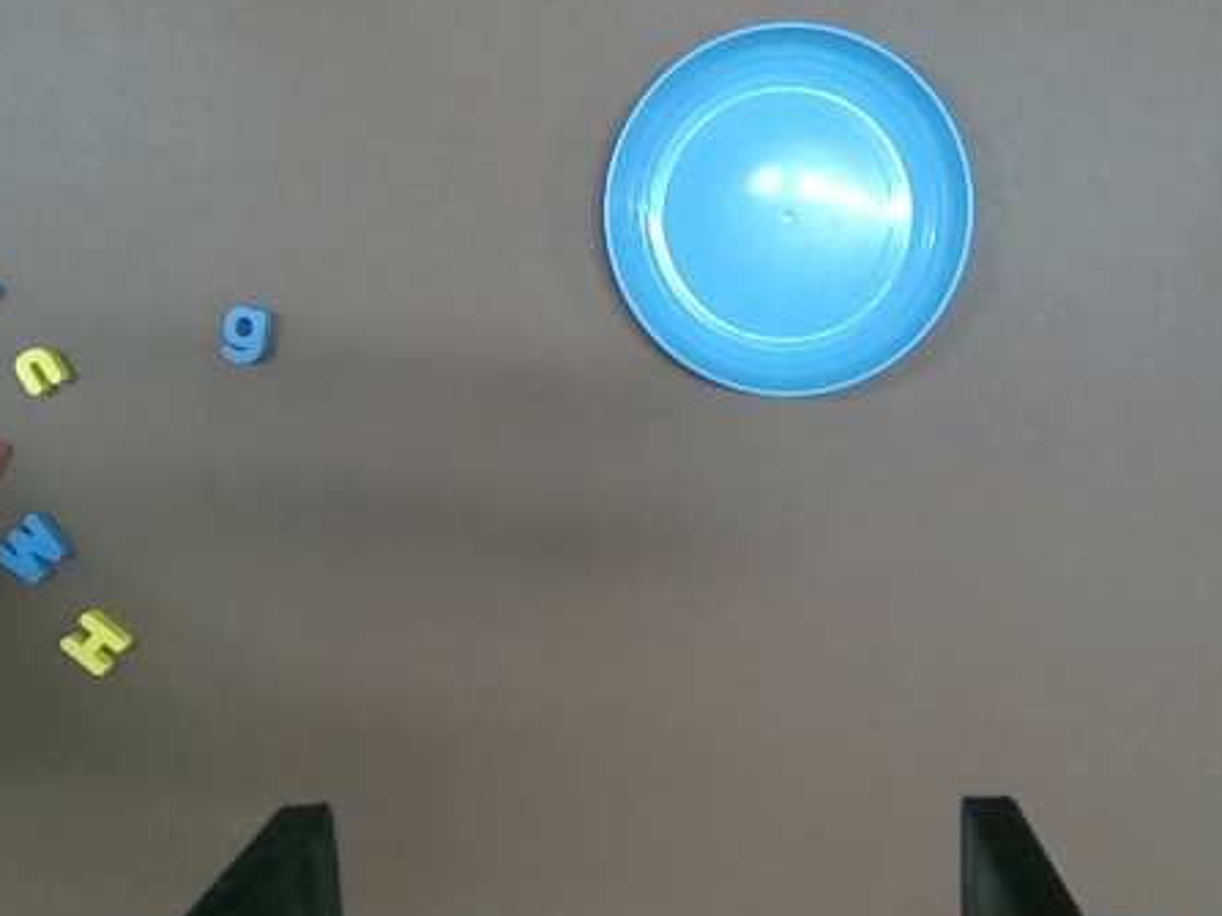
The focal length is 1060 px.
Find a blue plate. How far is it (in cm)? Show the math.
Position in the image: (791, 176)
Opposite edges: (788, 23), (788, 395)
Apparent size = 395 - 23 = 372 px
Physical size: about 19.7 cm
Depth = focal length * physical size / apparent size = 1060 * 19.7 / 372 = 56.1 cm
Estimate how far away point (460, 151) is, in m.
0.59
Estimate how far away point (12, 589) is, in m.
0.64
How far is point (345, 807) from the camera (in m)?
0.65
